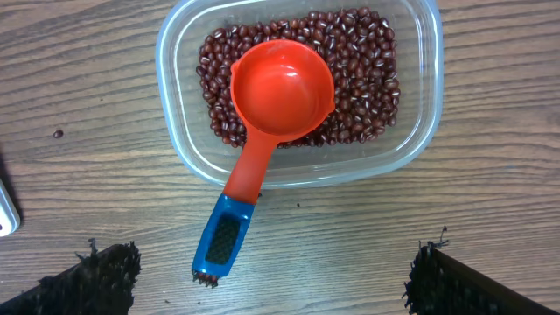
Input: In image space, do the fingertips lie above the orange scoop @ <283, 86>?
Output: nope
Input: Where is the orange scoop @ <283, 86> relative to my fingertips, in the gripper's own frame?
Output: right 0.003 m; up 0.036 m; forward 0.113 m
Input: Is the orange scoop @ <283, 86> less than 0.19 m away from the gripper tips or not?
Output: yep
